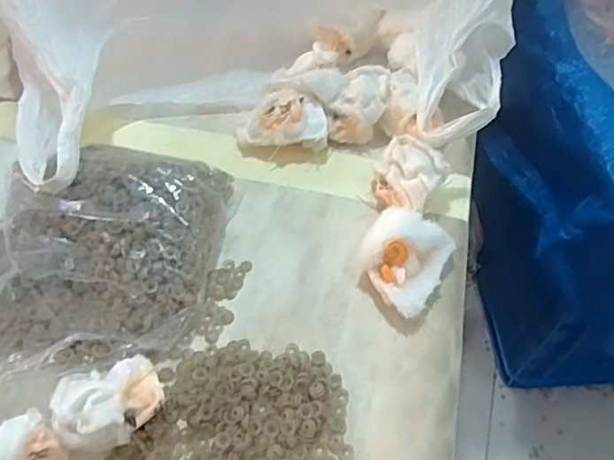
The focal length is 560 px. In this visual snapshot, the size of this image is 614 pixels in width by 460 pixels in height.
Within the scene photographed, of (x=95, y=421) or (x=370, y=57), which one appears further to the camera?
(x=370, y=57)

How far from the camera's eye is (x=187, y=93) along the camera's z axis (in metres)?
0.496

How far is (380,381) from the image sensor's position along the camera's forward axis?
13.72 inches

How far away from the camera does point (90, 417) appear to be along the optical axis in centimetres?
30.6

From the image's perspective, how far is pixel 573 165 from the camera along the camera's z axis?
29.20 inches

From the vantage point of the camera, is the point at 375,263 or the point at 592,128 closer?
the point at 375,263

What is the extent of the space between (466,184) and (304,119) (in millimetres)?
135

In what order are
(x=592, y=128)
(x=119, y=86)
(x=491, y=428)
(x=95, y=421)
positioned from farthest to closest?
(x=491, y=428), (x=592, y=128), (x=119, y=86), (x=95, y=421)

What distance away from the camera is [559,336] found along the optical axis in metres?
0.903

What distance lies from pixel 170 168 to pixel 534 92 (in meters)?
0.606

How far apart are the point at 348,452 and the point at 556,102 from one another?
619 mm

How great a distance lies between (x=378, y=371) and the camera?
1.157 feet

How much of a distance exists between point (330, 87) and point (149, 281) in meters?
0.209

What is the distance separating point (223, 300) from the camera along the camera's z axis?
0.384 m

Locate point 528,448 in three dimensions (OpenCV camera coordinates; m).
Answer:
(0.390, 0.385, 0.992)

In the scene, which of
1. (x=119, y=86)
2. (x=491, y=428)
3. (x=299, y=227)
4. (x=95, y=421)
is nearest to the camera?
(x=95, y=421)

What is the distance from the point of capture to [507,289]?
1043 mm

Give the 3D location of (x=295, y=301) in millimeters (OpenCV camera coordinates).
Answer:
(-7, 48, 378)

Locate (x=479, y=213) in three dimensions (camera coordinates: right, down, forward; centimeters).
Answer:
(33.9, -3.2, 111.2)

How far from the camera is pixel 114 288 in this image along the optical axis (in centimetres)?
36.3

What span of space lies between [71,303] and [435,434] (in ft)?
0.790

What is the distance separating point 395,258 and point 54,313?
222 millimetres

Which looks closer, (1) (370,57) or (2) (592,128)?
(1) (370,57)
